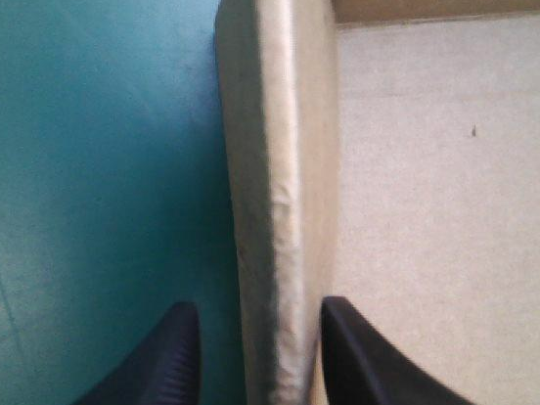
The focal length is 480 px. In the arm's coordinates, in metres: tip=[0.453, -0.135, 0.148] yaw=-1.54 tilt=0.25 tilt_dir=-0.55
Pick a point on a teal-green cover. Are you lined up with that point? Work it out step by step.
Teal-green cover: at (89, 216)
Going straight down, the gripper lands at: (260, 334)
Error right in the image ≈ -0.052 m
Error up in the image ≈ 0.021 m
Image right, in the arm's axes = (cos(yaw), sin(yaw)) = (cos(-1.54), sin(-1.54)) = (0.031, -1.000)
Image up, in the arm's axes = (-sin(yaw), cos(yaw)) = (1.000, 0.031)
Move = error right × image right + error up × image up = -0.052 × (0.031, -1.000) + 0.021 × (1.000, 0.031) = (0.019, 0.053) m
Target = tip + move = (0.453, -0.135) + (0.019, 0.053) = (0.472, -0.082) m
Distance to move = √(0.019² + 0.053²) = 0.056 m
Lined up (within 0.02 m)? 0.056 ≥ 0.02, so no
